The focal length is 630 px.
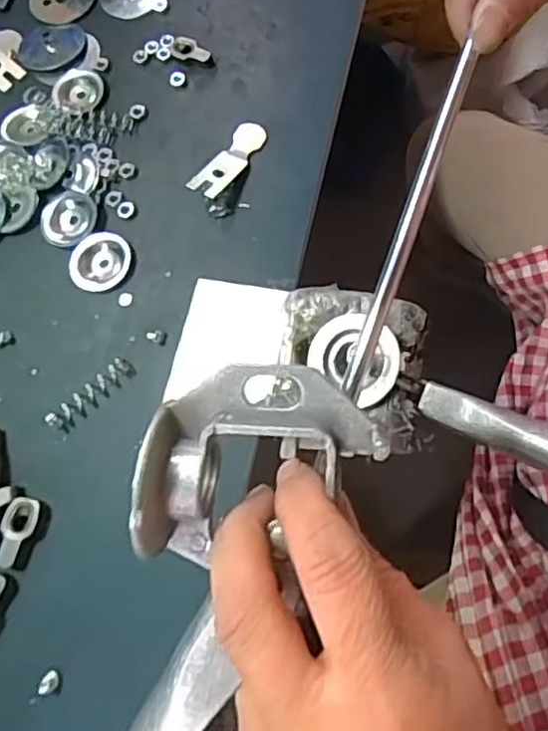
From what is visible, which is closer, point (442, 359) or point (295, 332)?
point (295, 332)

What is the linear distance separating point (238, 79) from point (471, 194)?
22.5 cm

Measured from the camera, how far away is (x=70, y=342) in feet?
1.285

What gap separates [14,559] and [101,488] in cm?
4.7

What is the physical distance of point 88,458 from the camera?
1.247 ft

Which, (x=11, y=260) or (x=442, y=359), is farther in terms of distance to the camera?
(x=442, y=359)

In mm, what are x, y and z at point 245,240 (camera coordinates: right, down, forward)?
(-17, -78, 379)

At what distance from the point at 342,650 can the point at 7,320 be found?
28.7 cm

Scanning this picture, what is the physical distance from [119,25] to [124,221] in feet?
0.518

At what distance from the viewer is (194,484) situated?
22.0cm

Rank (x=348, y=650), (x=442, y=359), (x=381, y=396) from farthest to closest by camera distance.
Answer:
1. (x=442, y=359)
2. (x=381, y=396)
3. (x=348, y=650)

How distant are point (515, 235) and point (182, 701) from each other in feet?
1.323

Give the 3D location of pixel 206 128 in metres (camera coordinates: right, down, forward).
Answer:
(-0.045, -0.156, 0.399)

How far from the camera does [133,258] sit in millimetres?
393

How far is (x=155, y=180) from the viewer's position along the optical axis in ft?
1.313

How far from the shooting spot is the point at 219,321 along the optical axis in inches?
14.80

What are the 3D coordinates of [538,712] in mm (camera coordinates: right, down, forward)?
(166, 202, 437)

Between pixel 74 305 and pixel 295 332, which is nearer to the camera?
pixel 295 332

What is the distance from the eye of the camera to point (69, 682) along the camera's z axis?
0.365 meters

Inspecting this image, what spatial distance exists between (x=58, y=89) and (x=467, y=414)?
33.4 cm

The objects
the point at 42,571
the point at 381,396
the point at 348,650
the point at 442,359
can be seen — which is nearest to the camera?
the point at 348,650

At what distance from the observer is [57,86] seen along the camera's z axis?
0.415m

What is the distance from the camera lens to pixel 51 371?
1.279 ft
